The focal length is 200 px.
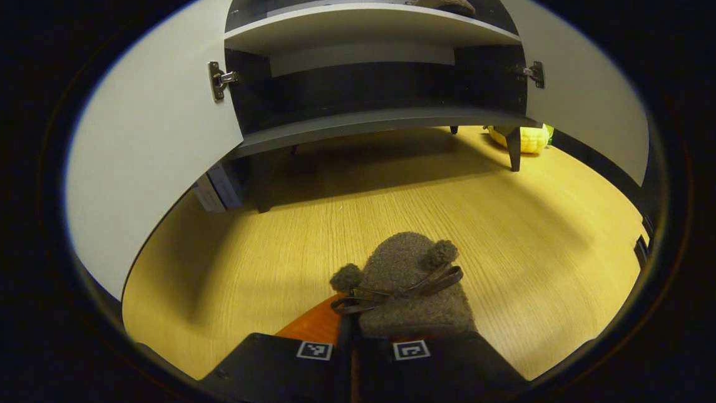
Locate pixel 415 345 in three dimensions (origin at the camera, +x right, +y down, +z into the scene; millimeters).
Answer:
(25, 73, 64)

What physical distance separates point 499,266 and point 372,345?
17.3cm

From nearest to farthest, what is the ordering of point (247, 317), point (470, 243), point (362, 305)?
point (362, 305), point (247, 317), point (470, 243)

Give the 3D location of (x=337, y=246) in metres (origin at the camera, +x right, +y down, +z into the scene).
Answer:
(-0.024, 0.060, 0.228)

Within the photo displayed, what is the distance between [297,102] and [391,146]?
0.261 meters

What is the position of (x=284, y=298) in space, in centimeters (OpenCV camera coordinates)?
(-7.6, 11.4, 17.4)

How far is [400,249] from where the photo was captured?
14.7 cm

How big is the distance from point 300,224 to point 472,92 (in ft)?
1.565

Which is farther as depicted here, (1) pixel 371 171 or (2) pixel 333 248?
(1) pixel 371 171

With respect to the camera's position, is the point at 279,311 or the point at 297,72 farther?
the point at 297,72

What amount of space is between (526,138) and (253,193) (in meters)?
0.551

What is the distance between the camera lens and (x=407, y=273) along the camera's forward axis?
0.409 ft

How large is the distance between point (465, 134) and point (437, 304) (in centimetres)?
53.4

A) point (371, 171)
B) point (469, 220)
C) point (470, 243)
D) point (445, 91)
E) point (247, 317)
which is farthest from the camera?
point (445, 91)

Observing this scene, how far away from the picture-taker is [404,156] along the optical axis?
393mm

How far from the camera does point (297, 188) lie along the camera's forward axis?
13.72 inches

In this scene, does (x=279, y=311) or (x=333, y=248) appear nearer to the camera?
(x=279, y=311)

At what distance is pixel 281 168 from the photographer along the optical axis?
430mm

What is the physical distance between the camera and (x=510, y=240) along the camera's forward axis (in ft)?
0.617

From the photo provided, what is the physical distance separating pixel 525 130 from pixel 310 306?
521mm

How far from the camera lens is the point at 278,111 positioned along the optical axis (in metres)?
0.421

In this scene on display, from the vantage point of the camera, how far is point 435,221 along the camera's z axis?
9.37 inches

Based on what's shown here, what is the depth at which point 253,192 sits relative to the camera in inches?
11.20
